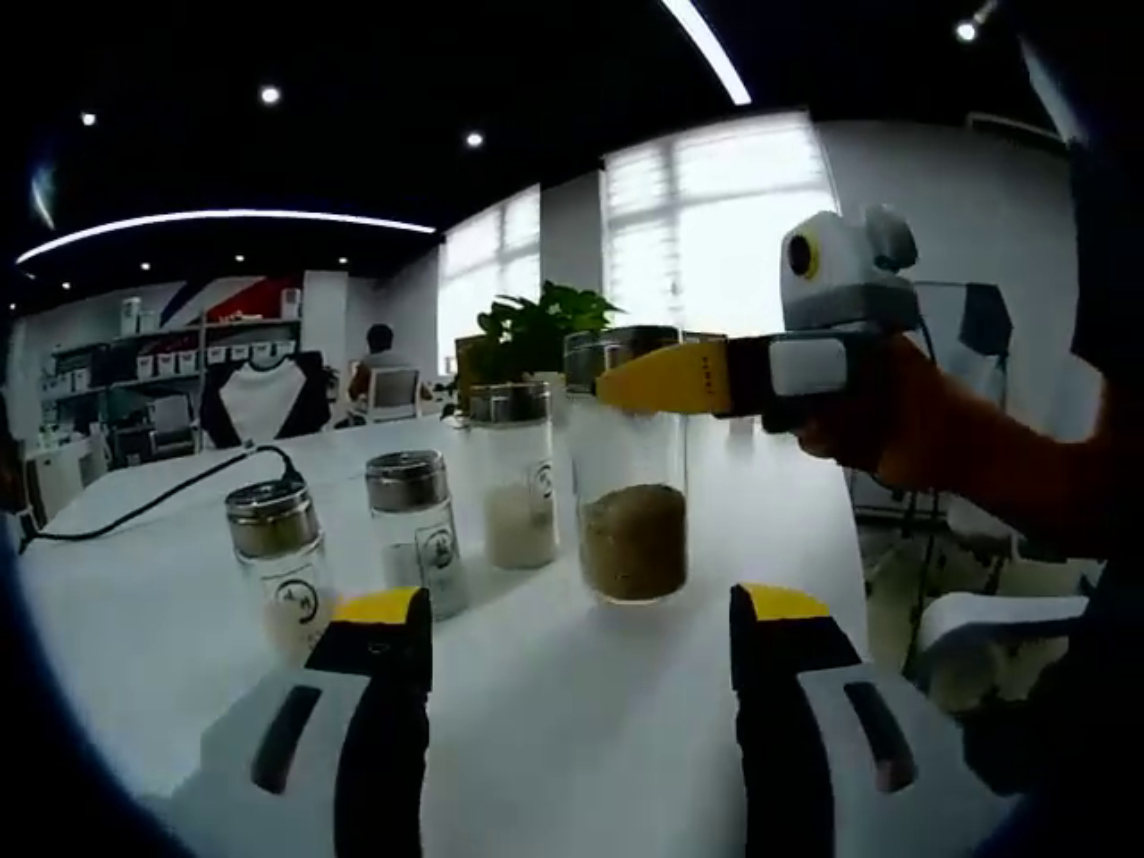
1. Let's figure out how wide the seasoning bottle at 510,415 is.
Approx. 1.7 inches.
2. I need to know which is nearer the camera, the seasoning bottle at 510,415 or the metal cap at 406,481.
The metal cap.
